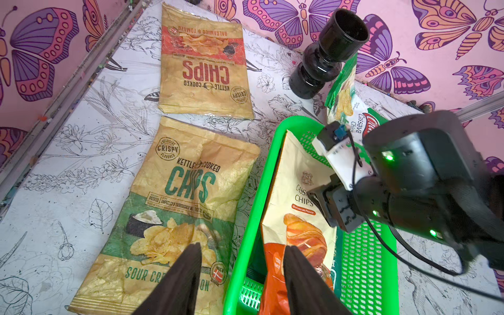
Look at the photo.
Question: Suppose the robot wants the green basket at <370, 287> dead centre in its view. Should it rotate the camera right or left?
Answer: right

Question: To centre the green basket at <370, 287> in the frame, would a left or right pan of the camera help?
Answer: right

